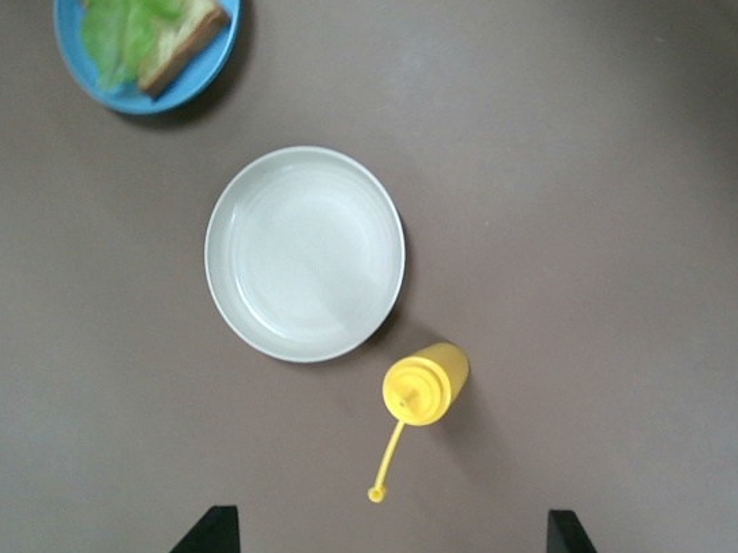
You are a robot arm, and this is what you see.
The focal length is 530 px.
Tell the distance of the fingers tips to the yellow squeeze bottle. No need to be exact. Roughly 0.19 m.
